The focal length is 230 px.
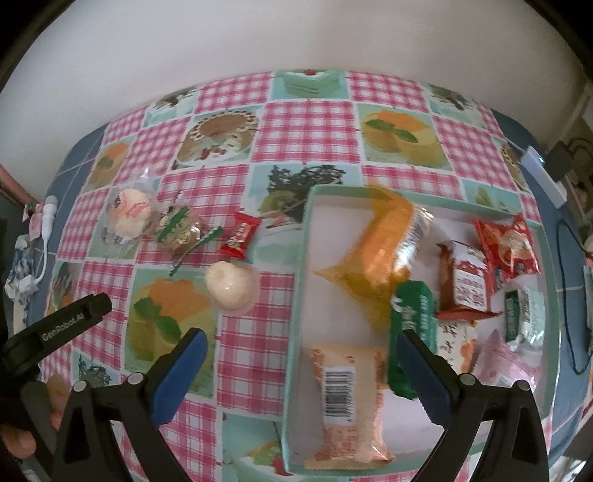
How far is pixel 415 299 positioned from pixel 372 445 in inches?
3.91

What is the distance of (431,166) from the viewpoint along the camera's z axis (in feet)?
0.747

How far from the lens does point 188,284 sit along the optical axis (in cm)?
19.6

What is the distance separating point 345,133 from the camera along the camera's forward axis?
0.841ft

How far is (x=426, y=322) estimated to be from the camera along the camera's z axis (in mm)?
116

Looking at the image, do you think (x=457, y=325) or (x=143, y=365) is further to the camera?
(x=143, y=365)

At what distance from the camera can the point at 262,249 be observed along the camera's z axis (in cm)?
20.3

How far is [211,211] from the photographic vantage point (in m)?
0.226

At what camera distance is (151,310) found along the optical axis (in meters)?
0.187

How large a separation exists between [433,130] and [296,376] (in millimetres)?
336

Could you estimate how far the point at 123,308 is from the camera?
7.49 inches

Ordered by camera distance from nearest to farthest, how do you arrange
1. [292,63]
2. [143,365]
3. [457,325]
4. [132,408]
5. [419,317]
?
[132,408], [419,317], [457,325], [143,365], [292,63]

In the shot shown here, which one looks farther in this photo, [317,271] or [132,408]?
[317,271]

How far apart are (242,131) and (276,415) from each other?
0.316 m

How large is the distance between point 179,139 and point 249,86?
0.135 m

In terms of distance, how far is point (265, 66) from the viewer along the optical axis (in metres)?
0.329

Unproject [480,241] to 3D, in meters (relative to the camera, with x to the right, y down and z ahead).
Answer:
(0.174, -0.005, 0.167)

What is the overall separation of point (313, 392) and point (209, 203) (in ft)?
0.672

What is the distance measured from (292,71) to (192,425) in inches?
18.77

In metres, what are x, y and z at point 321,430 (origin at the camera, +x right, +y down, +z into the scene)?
(0.019, 0.144, 0.133)

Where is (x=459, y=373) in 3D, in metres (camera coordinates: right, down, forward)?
(0.124, 0.096, 0.119)

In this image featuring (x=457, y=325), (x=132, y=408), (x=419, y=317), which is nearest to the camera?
(x=132, y=408)

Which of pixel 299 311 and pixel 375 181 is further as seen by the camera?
pixel 375 181
